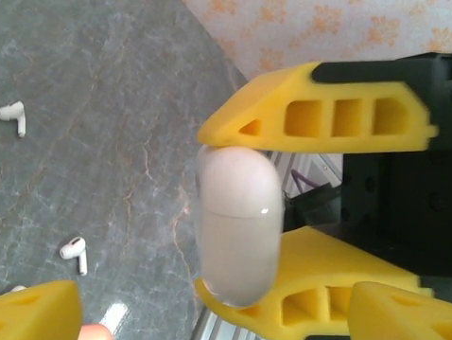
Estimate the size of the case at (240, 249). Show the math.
True span ≈ 4.2 cm
Opposite edges: (240, 148), (240, 306)
Span in pixels = 306 − 148 = 158 px
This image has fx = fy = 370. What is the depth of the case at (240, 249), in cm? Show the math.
Distance = focal length × true span / span in pixels = 370 × 4.2 / 158 = 9.8 cm
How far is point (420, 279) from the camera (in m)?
0.11
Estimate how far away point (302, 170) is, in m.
0.69
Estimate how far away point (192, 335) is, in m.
0.38
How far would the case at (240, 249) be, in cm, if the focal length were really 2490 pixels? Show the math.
Distance = focal length × true span / span in pixels = 2490 × 4.2 / 158 = 66.2 cm
